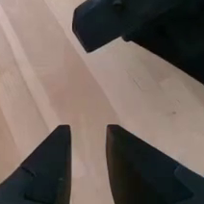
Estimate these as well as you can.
how far away is pixel x=8, y=194 from the camera in this shot
Answer in inches. Format: JSON Answer: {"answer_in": 2.4}
How far is pixel x=126, y=155 from where the picture was taken? Answer in inches. Format: JSON Answer: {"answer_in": 3.5}
What's the z-distance of pixel x=99, y=141 from the camera? Answer in inches. Format: JSON Answer: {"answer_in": 10.9}
Pixel x=7, y=128 vs pixel x=163, y=1, which is nearer the lens? Format: JSON Answer: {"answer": "pixel x=163, y=1"}
If I drew a straight line from pixel x=8, y=194 to pixel x=7, y=128, how long would it be? Answer in inches. Format: JSON Answer: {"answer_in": 9.3}
i need the depth for pixel x=54, y=95
Answer in inches. Format: JSON Answer: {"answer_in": 11.8}
